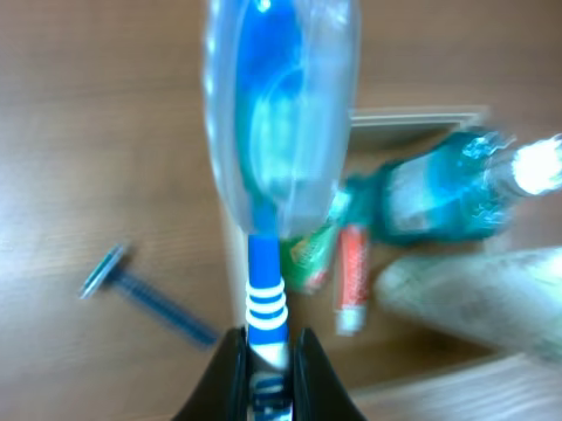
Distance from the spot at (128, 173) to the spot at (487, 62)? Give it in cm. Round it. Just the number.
38
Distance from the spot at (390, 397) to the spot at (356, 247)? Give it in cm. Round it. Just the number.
14
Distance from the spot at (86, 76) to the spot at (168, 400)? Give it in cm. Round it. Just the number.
27
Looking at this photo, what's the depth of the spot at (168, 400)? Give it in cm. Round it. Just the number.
30
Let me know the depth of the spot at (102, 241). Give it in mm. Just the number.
302
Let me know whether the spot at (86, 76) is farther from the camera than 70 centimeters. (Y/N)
N
